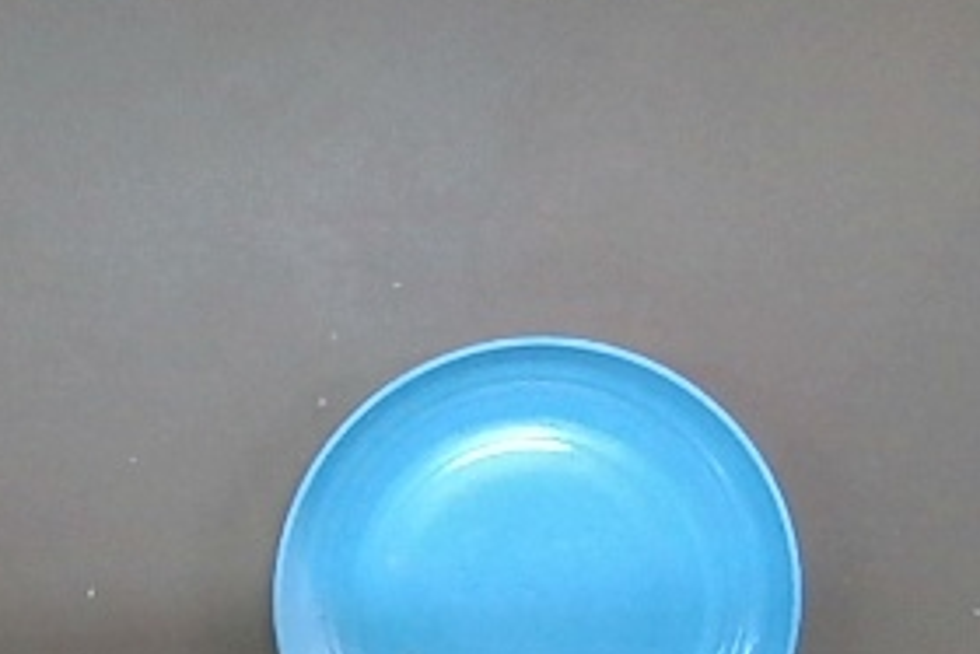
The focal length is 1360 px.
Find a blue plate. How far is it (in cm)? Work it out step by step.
Position in the image: (540, 561)
Edges: (274, 598), (799, 598)
Apparent size = 799 - 274 = 525 px
Physical size: about 19.8 cm
Depth = focal length * physical size / apparent size = 1360 * 19.8 / 525 = 51.3 cm
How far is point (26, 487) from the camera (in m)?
0.54
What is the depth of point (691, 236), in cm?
52.1
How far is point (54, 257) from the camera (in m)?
0.53
